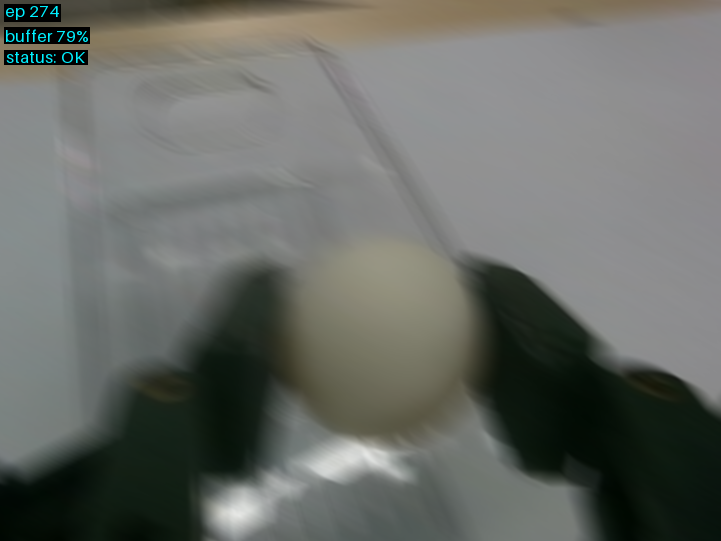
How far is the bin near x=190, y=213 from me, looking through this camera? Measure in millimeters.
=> 232
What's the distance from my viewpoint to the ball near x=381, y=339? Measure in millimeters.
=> 75
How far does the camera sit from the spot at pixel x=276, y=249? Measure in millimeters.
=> 228
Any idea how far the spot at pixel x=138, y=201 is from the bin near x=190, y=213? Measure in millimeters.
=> 26
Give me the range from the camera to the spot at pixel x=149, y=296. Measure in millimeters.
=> 203
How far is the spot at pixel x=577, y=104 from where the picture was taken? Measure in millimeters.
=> 333
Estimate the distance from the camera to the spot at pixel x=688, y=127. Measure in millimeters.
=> 334
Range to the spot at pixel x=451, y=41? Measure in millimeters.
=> 361
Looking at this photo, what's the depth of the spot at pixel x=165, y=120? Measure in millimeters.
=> 205
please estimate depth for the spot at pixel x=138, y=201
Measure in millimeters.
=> 230
